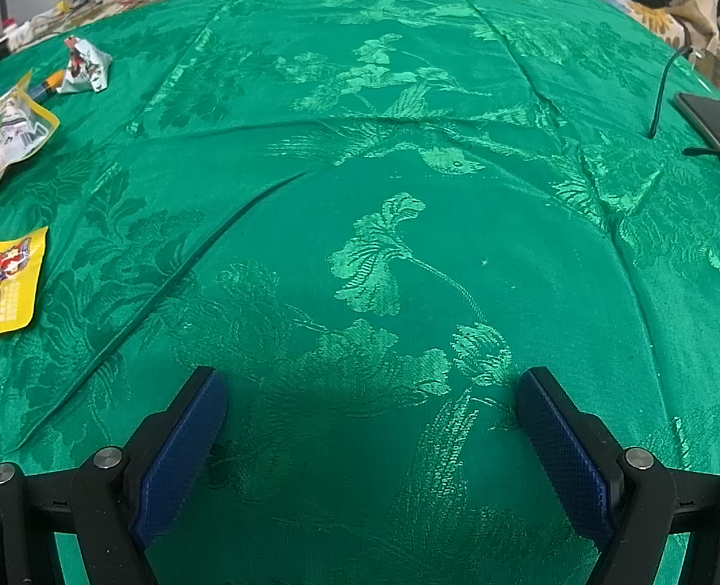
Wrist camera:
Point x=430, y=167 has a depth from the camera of 0.172 m.
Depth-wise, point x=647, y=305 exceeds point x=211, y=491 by 0.026 m.
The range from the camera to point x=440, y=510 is 0.099 m.
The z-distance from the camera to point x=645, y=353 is 0.119 m.
